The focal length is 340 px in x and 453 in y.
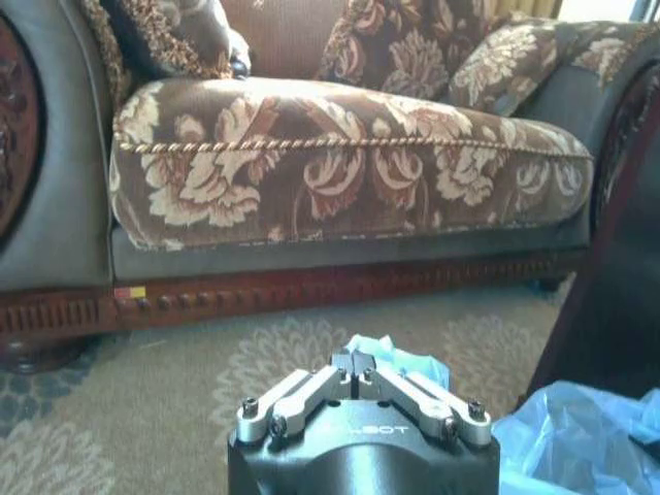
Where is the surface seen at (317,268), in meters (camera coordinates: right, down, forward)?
(-0.048, 0.035, 0.860)

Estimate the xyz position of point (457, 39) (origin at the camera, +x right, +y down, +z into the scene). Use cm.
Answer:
(53.8, -70.1, 149.1)

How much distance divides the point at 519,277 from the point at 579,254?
304 millimetres

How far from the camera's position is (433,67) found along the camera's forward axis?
1.439 metres

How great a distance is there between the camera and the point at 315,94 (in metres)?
0.716

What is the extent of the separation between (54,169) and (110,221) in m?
0.105

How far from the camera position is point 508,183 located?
906 mm

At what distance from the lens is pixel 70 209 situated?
1.937 ft

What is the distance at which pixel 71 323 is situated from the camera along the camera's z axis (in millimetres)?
657

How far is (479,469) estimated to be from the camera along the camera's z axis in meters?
0.112

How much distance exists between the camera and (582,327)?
0.676 meters

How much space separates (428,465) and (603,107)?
131.2 cm

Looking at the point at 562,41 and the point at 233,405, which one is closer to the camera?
the point at 233,405

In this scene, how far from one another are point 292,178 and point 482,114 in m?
0.585

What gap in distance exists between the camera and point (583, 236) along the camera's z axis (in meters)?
1.242

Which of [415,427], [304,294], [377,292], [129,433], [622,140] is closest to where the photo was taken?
[415,427]

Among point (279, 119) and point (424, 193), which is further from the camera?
point (424, 193)

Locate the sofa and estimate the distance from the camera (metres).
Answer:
[340,175], 0.695 metres
